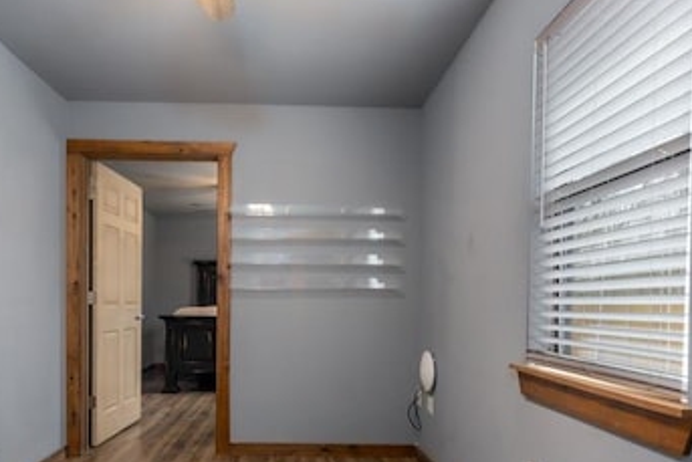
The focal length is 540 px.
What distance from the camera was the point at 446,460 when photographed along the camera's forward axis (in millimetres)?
2728

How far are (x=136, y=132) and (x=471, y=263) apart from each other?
2.32 metres

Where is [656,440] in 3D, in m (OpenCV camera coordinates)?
(0.67, 0.46, 1.17)

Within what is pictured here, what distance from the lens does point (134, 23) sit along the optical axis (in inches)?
101

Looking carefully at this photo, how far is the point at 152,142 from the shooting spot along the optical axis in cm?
354

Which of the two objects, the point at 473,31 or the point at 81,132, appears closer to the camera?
the point at 473,31

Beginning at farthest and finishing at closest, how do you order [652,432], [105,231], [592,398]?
1. [105,231]
2. [592,398]
3. [652,432]

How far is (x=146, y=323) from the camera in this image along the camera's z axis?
7677 mm

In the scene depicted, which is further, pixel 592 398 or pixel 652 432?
pixel 592 398

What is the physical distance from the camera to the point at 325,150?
12.1 ft

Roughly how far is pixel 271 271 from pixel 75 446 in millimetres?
1684

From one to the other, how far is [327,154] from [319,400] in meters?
1.64

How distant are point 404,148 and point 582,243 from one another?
220 cm

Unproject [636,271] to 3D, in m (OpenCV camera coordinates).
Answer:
(0.71, 0.11, 1.37)

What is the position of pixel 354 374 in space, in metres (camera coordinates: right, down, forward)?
(0.05, 0.97, 3.50)

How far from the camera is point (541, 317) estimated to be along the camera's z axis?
6.09 feet

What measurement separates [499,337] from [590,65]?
3.36ft

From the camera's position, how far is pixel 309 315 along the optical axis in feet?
11.6

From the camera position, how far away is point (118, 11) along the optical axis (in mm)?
2471

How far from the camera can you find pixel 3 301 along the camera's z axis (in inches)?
102

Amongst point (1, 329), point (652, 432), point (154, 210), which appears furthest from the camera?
point (154, 210)

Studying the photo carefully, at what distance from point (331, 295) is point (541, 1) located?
2107 millimetres

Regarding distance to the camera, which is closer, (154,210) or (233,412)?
(233,412)
